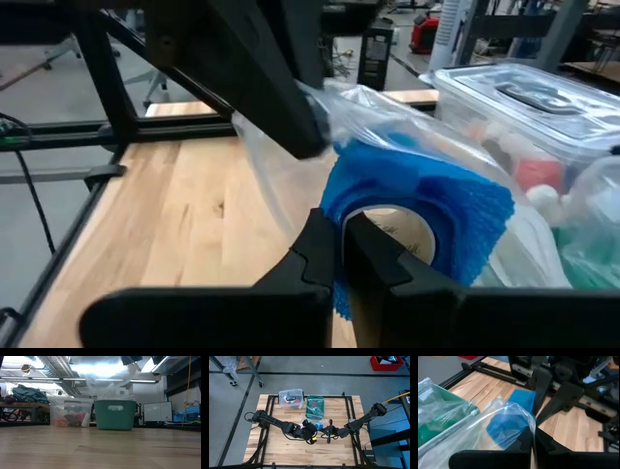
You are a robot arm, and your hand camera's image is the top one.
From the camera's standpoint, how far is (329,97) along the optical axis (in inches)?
4.18

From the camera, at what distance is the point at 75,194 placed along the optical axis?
1587mm

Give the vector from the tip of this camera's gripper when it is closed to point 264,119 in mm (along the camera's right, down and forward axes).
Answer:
(-26, -37, 2)

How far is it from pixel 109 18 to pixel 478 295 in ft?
2.017

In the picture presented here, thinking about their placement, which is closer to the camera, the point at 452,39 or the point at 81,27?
the point at 81,27

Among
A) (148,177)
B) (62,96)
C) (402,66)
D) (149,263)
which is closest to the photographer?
(149,263)

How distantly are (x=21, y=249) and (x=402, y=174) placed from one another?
174.8 centimetres

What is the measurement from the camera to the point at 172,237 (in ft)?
1.382

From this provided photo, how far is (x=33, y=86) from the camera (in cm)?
260.7

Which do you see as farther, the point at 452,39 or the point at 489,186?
the point at 452,39

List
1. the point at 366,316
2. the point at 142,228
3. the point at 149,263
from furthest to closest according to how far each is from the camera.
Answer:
1. the point at 142,228
2. the point at 149,263
3. the point at 366,316

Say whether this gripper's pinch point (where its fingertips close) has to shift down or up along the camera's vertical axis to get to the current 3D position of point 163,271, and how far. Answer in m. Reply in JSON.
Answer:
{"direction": "down", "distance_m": 0.102}

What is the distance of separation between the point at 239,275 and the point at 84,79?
10.447 ft

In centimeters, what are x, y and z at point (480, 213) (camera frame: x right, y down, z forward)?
(5.4, 1.3, 9.8)

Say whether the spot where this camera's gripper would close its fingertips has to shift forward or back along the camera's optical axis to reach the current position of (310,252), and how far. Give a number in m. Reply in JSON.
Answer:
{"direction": "back", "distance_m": 0.038}

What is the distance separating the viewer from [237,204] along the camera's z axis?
479 millimetres

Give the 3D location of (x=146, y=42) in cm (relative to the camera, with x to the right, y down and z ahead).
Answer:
(-6.4, -5.1, 12.3)

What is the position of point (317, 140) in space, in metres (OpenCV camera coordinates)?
(0.003, -0.011, 0.105)

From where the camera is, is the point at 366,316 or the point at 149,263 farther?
the point at 149,263

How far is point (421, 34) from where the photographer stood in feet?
11.652

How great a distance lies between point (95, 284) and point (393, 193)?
0.397m

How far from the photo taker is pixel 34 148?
1.936ft

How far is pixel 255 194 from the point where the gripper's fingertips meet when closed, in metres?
0.399

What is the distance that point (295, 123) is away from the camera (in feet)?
0.343

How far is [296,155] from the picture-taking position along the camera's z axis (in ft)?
0.358

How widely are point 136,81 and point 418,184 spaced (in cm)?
296.3

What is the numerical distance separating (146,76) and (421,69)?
2.621 metres
